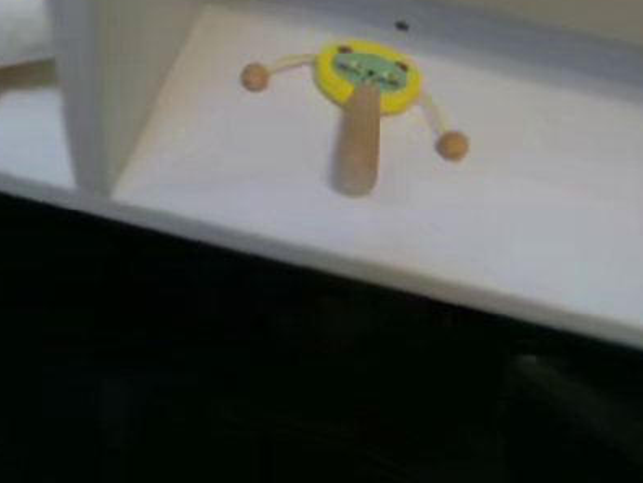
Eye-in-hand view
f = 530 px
axial distance tip to the rattle drum at (361, 103) (cm):
15.5
the rattle drum at (361, 103) side relative to gripper (left/right):
right
